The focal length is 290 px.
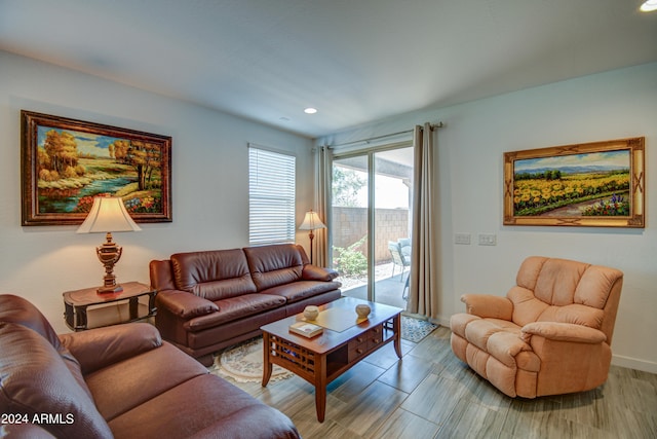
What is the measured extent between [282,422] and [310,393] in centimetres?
121

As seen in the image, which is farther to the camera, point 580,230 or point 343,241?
point 343,241

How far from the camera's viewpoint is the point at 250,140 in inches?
168

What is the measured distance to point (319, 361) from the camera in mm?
1982

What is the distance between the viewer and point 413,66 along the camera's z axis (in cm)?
270

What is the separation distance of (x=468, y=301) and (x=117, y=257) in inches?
130

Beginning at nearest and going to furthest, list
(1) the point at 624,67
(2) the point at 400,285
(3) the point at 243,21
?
(3) the point at 243,21 → (1) the point at 624,67 → (2) the point at 400,285

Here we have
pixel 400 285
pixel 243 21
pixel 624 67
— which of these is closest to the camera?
pixel 243 21

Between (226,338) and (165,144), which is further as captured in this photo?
(165,144)

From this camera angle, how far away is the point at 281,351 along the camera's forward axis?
2.27 m

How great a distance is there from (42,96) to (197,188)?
157 cm

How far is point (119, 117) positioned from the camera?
3.05 meters

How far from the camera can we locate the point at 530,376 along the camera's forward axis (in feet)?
7.00

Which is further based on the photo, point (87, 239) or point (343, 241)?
point (343, 241)

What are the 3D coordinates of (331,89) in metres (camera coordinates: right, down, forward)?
(0.03, -1.41, 3.21)

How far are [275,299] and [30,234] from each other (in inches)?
88.5

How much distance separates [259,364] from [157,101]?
303cm

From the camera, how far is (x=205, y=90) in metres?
3.24

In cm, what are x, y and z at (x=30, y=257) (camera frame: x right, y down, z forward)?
(-259, 33, 256)

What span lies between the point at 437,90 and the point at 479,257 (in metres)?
1.98

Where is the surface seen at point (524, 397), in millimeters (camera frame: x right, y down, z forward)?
(1433, 1302, 2160)

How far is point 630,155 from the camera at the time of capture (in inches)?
106

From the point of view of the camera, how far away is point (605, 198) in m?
2.79
